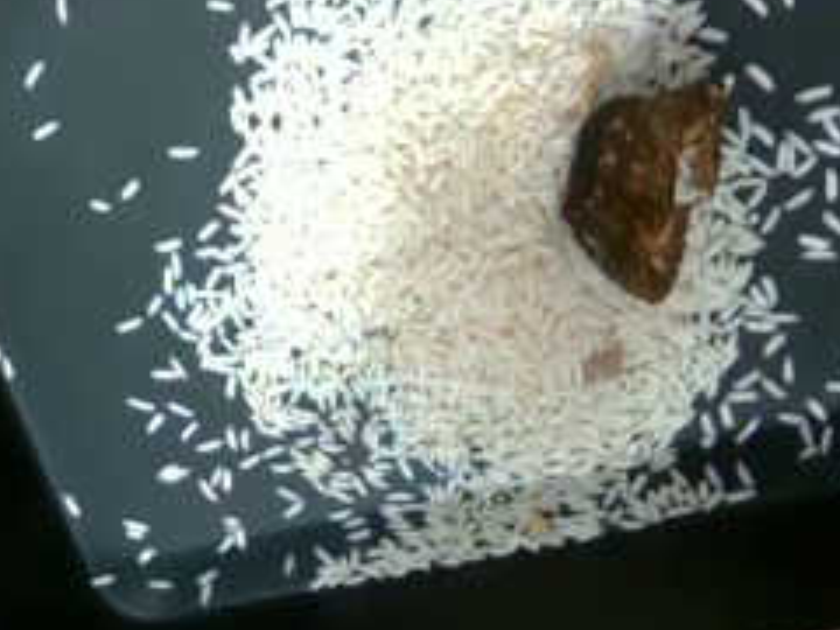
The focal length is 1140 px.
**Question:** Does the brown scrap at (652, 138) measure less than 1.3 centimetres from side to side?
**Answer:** Nope.

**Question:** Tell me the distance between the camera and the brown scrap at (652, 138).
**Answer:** Approximately 21.7 centimetres.

